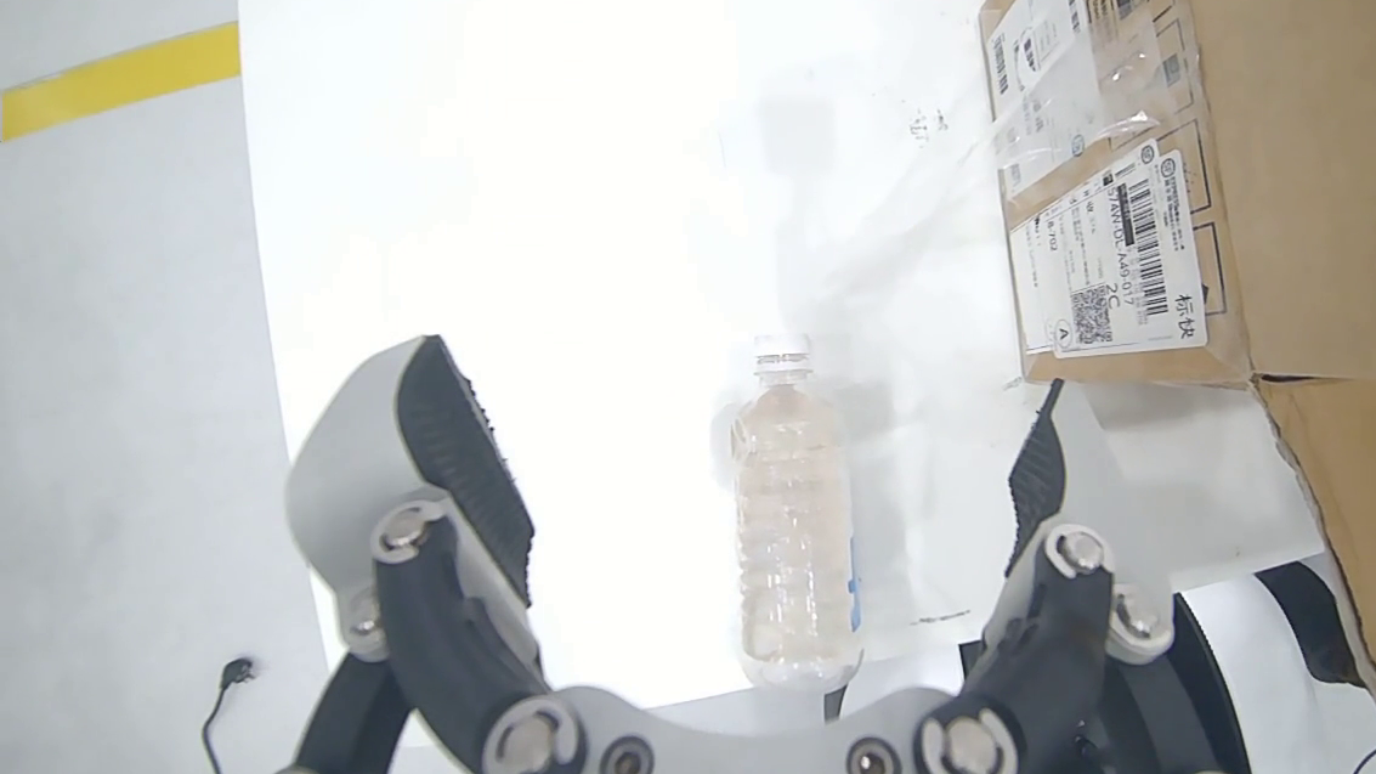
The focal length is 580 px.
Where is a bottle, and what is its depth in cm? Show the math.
Location: (791, 464)
Edge pixels: (787, 335), (803, 689)
Apparent span = √((803 − 787)² + (689 − 335)²) = 354 px
Actual span ≈ 17.1 cm
Distance from the camera = focal length × actual span / apparent span = 580 × 17.1 / 354 = 28.0 cm
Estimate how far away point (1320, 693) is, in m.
0.664
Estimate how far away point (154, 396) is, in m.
0.918
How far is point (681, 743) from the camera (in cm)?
6.1
